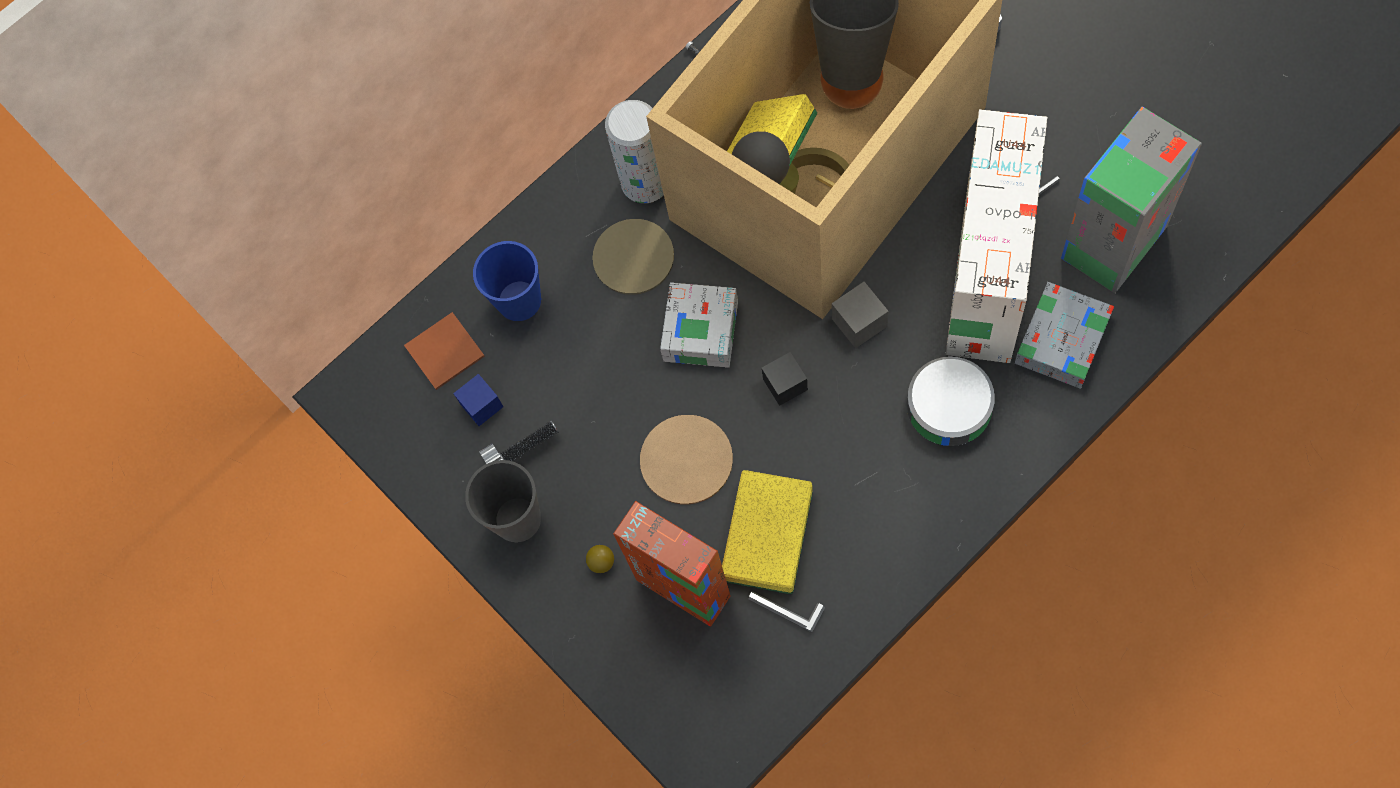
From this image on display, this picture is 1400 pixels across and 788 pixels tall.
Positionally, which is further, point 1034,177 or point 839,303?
point 839,303

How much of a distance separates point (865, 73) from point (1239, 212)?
415 mm

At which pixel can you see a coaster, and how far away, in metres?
(633,256), 1.739 metres

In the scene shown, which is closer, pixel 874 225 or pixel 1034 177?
pixel 1034 177

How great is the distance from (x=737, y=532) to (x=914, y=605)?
0.185 m

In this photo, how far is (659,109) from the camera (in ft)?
5.086

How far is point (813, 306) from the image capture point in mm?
1687

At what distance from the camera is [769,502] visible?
1609mm

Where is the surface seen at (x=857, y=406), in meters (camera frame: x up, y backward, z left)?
(-0.013, -1.665, -0.159)

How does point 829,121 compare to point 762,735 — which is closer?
point 762,735

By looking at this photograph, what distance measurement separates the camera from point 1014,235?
1540 mm

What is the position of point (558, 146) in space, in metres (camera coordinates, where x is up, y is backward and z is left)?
(0.364, -2.421, 0.208)

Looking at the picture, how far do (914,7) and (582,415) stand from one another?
1.750ft

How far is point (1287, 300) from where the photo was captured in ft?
7.612

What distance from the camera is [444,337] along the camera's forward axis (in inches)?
67.87

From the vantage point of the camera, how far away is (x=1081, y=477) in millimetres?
2257

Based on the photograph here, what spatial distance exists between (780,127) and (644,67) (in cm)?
84.9

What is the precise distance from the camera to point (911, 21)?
1.693 meters
